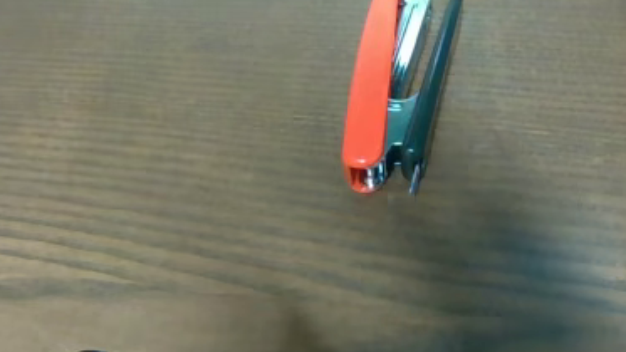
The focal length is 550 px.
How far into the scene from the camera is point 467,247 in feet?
0.63

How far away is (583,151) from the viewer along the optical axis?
203 millimetres

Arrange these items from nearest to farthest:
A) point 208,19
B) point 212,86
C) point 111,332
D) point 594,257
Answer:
1. point 594,257
2. point 111,332
3. point 212,86
4. point 208,19

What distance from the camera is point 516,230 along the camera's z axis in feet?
0.63

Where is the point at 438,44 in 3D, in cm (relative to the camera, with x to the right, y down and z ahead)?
(5.4, -5.6, 22.8)

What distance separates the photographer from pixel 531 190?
0.653ft

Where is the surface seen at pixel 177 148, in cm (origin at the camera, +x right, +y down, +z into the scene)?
(-5.8, -1.2, 24.1)

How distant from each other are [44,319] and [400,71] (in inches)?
6.46

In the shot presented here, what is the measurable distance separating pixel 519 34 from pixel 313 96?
97 mm

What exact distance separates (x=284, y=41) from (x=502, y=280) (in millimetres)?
151

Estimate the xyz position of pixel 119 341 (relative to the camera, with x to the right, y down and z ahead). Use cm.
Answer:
(-6.8, 5.9, 19.9)

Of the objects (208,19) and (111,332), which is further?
(208,19)

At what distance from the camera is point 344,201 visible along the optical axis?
212 mm

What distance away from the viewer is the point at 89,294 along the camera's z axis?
0.21 m

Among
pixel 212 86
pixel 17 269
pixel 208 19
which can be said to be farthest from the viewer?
pixel 208 19

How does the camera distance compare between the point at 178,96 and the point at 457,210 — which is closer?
the point at 457,210

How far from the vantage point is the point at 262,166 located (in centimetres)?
22.8

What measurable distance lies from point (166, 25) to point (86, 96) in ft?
0.17

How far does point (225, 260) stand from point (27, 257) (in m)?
0.08

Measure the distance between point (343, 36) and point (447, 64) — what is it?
53mm

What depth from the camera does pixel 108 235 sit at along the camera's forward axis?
22.4 cm

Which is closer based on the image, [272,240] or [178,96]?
[272,240]

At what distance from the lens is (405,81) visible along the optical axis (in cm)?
21.3
